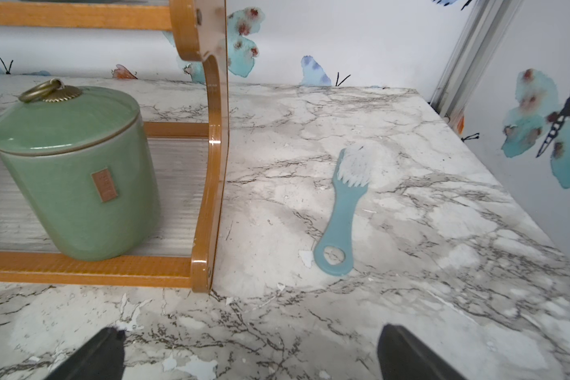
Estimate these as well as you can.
**Question:** How much farther forward along the tool axis is the blue brush at column 344, row 208 than the fingertips? Round it. Answer in a sentence.
**Answer:** That'd be 0.16 m.

**Question:** How should I move, left or right, to get my gripper in line with the blue brush at column 344, row 208? Tell me briefly.
**Answer:** right

